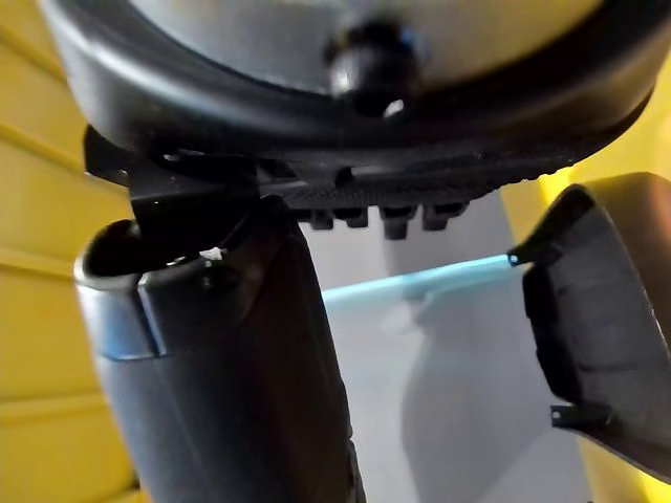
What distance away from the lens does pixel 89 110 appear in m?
0.064

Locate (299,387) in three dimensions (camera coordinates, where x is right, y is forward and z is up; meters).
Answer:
(-0.009, 0.069, -0.028)

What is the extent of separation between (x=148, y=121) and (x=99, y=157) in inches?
0.74

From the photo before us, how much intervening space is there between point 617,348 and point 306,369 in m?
0.124

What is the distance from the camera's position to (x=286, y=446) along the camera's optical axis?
0.238 ft

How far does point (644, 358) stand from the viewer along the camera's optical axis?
0.110 m

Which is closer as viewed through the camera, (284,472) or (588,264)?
(284,472)

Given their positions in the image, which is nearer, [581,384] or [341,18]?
[341,18]

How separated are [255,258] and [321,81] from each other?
35 mm

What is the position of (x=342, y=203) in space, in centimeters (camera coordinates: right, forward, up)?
(0.0, 8.9, 1.5)

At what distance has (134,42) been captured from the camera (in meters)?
0.054

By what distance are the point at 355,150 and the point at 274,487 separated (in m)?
0.079

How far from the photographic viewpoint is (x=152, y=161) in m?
0.071

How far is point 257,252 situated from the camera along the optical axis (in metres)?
0.064

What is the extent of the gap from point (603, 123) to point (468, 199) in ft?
0.107

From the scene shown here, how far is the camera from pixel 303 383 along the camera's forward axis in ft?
0.230

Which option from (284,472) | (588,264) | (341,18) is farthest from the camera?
(588,264)

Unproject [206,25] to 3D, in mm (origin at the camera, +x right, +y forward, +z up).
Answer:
(-22, 51, 38)

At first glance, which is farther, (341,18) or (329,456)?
(329,456)

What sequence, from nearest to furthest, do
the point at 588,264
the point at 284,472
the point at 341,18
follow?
the point at 341,18
the point at 284,472
the point at 588,264

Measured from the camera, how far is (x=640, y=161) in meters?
0.126

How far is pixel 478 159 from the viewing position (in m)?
0.067

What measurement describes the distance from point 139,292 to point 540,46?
0.078 metres
